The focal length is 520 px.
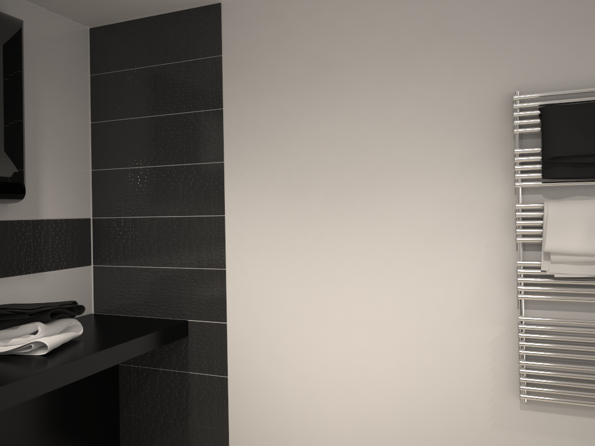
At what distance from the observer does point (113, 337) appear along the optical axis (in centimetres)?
242

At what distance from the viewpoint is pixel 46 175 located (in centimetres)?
274

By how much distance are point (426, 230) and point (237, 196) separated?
97 cm

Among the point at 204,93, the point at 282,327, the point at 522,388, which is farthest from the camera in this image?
the point at 204,93

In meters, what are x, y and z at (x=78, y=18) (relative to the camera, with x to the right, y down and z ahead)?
(-1.23, -1.05, 2.90)

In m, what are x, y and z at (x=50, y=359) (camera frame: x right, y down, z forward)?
(-0.99, 0.61, 2.06)

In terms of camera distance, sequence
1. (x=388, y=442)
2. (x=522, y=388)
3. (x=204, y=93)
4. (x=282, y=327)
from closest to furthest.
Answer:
1. (x=522, y=388)
2. (x=388, y=442)
3. (x=282, y=327)
4. (x=204, y=93)

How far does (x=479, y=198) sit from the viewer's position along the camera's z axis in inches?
87.4

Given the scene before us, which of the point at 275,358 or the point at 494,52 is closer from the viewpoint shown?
the point at 494,52

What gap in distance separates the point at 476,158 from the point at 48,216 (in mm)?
2174

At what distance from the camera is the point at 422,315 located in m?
2.31

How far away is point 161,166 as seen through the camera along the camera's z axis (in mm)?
2836

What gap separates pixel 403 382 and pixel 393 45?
1.54 m

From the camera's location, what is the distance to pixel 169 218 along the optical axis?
2817mm

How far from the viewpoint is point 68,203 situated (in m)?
2.87

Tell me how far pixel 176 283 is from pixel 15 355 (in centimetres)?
86

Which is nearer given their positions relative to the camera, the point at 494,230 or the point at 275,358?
the point at 494,230

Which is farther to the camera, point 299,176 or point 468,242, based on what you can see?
point 299,176

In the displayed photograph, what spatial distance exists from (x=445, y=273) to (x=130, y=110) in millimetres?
1918

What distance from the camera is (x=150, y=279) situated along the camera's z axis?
2866 mm

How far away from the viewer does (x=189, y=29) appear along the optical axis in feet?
9.10

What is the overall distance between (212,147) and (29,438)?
64.3 inches

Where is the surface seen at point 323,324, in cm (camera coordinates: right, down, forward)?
(13, 57, 249)
